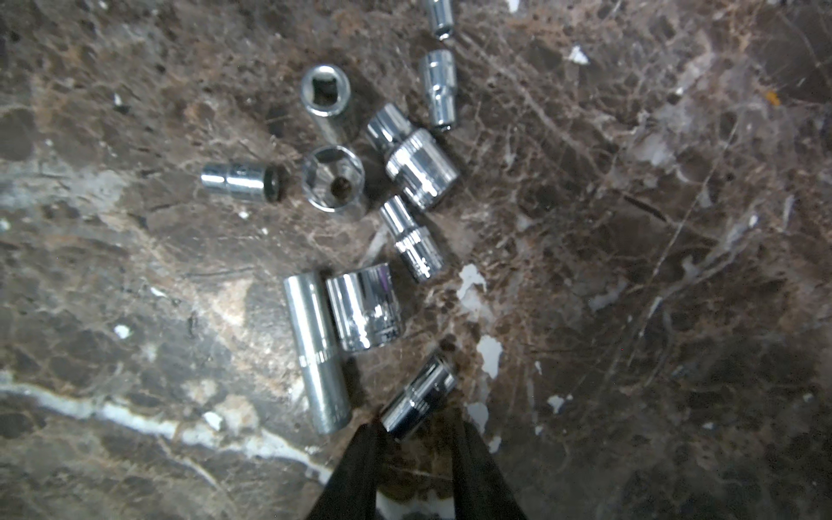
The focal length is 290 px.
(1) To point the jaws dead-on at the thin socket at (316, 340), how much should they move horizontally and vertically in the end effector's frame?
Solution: Left by 28 mm; up by 32 mm
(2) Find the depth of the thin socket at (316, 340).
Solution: Around 85 mm
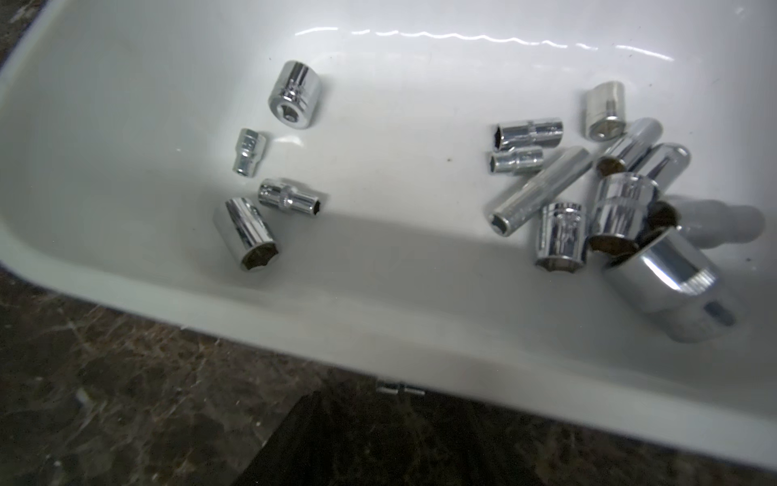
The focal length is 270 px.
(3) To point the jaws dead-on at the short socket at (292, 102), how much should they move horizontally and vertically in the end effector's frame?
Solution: Left by 44 mm; up by 88 mm
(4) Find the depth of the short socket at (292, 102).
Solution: Around 127 mm
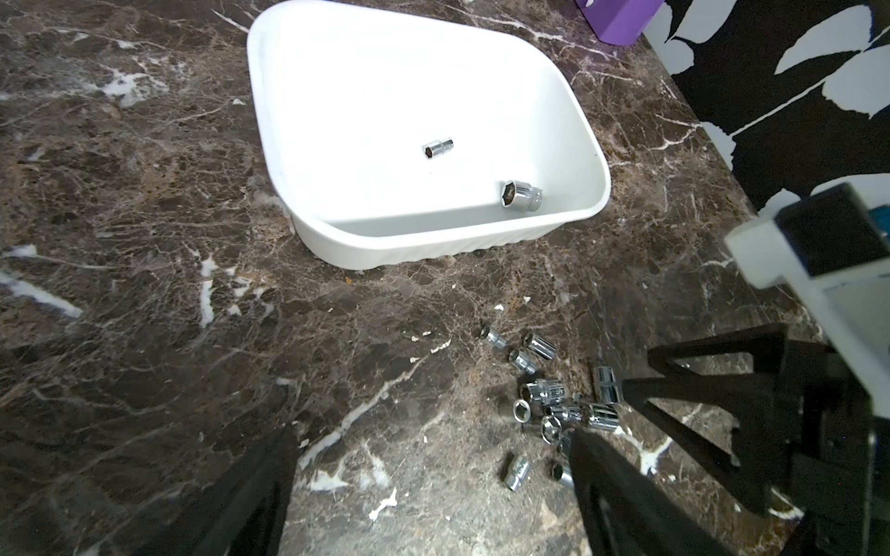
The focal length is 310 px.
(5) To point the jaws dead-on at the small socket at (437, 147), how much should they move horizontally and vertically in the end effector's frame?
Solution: Left by 0 mm; up by 56 mm
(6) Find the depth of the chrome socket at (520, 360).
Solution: Around 231 mm
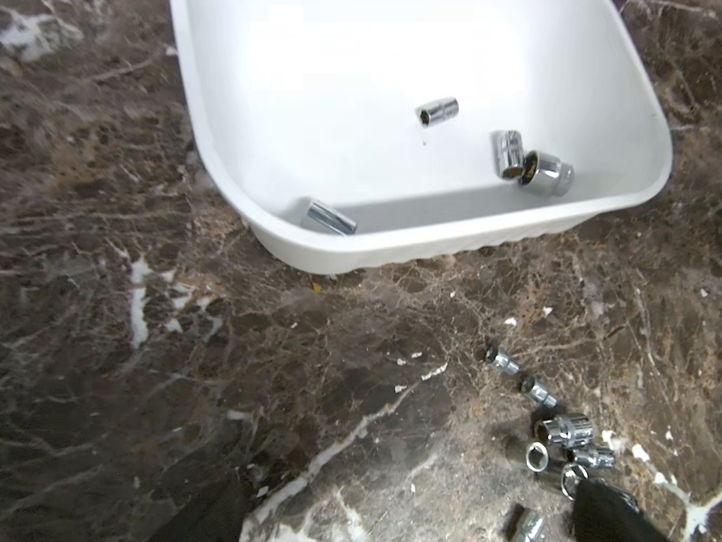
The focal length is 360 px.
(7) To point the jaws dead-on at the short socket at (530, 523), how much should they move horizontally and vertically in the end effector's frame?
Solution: Right by 59 mm; down by 88 mm
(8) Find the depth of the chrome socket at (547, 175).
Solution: Around 224 mm
